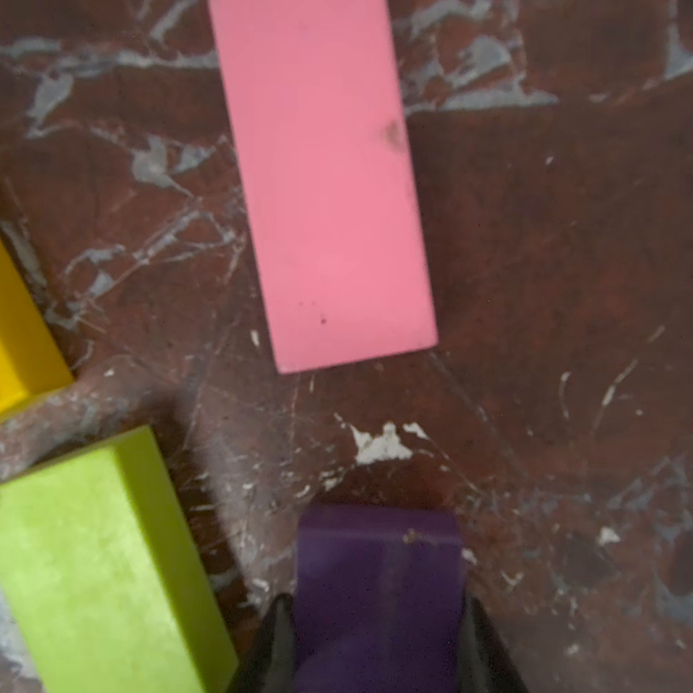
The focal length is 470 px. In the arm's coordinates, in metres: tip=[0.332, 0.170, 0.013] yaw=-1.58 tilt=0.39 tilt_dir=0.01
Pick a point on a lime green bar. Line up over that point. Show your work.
Lime green bar: pixel (85, 527)
Spot straight below the gripper: (374, 612)
Error right in the picture: about -0.053 m
Error up in the picture: about 0.021 m
Picture right, in the arm's axes = (cos(yaw), sin(yaw)) = (cos(-1.58), sin(-1.58)) = (-0.009, -1.000)
Picture up, in the arm's axes = (-sin(yaw), cos(yaw)) = (1.000, -0.009)
Move = error right * picture right + error up * picture up = -0.053 * (-0.009, -1.000) + 0.021 * (1.000, -0.009) = (0.021, 0.053) m
Target = tip + move = (0.332, 0.170) + (0.021, 0.053) = (0.353, 0.223) m
Length of the move = sqrt(0.021^2 + 0.053^2) = 0.057 m
Lined up before moving (within 0.02 m)? 0.057 >= 0.02, so no
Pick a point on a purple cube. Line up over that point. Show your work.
Purple cube: pixel (379, 591)
Spot straight below the gripper: (374, 612)
Error right in the picture: about 0.001 m
Error up in the picture: about 0.010 m
Picture right, in the arm's axes = (cos(yaw), sin(yaw)) = (cos(-1.58), sin(-1.58)) = (-0.009, -1.000)
Picture up, in the arm's axes = (-sin(yaw), cos(yaw)) = (1.000, -0.009)
Move = error right * picture right + error up * picture up = 0.001 * (-0.009, -1.000) + 0.010 * (1.000, -0.009) = (0.010, -0.001) m
Target = tip + move = (0.332, 0.170) + (0.010, -0.001) = (0.342, 0.169) m
Length of the move = sqrt(0.010^2 + (-0.001)^2) = 0.010 m
Lined up before moving (within 0.02 m)? 0.010 < 0.02, so yes
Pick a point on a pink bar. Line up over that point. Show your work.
Pink bar: pixel (301, 24)
Spot straight below the gripper: (374, 612)
Error right in the picture: about -0.013 m
Error up in the picture: about 0.101 m
Picture right, in the arm's axes = (cos(yaw), sin(yaw)) = (cos(-1.58), sin(-1.58)) = (-0.009, -1.000)
Picture up, in the arm's axes = (-sin(yaw), cos(yaw)) = (1.000, -0.009)
Move = error right * picture right + error up * picture up = -0.013 * (-0.009, -1.000) + 0.101 * (1.000, -0.009) = (0.101, 0.012) m
Target = tip + move = (0.332, 0.170) + (0.101, 0.012) = (0.433, 0.182) m
Length of the move = sqrt(0.101^2 + 0.012^2) = 0.102 m
Lined up before moving (within 0.02 m)? 0.102 >= 0.02, so no
